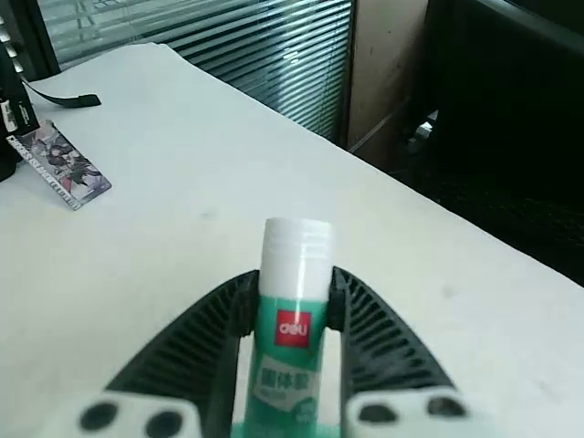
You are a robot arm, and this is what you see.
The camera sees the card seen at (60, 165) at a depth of 419 mm.
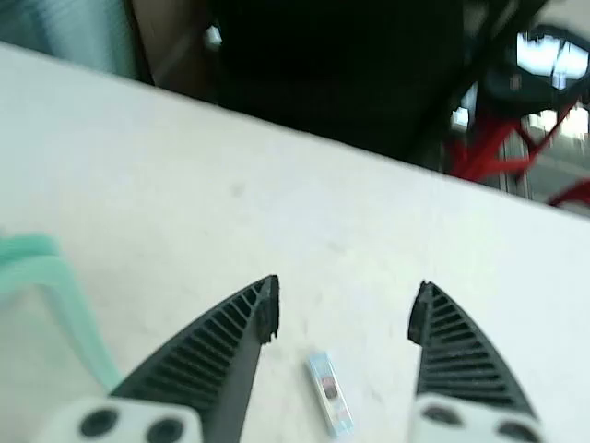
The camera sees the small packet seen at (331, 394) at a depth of 317 mm.
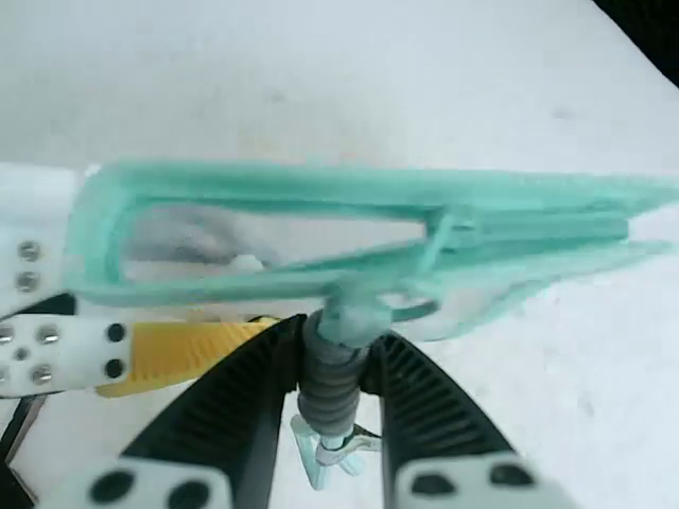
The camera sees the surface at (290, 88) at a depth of 338 mm.
